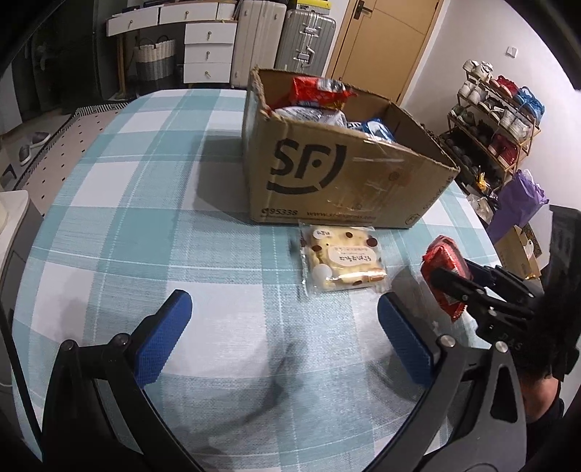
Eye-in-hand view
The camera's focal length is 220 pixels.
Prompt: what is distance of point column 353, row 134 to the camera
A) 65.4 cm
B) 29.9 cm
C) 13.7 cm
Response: C) 13.7 cm

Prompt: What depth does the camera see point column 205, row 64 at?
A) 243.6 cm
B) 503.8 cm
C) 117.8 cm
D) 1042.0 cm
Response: C) 117.8 cm

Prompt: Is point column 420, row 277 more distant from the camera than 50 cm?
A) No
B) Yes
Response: A) No

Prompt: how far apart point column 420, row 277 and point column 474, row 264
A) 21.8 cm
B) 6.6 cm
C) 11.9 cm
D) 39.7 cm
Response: B) 6.6 cm

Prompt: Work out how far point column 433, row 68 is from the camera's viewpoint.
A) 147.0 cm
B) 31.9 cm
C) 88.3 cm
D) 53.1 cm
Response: A) 147.0 cm

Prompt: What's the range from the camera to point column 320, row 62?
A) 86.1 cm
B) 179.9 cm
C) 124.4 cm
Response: C) 124.4 cm

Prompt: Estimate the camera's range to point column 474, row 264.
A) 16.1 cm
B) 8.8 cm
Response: A) 16.1 cm

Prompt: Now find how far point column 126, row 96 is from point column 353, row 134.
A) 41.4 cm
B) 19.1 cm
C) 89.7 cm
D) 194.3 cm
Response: D) 194.3 cm

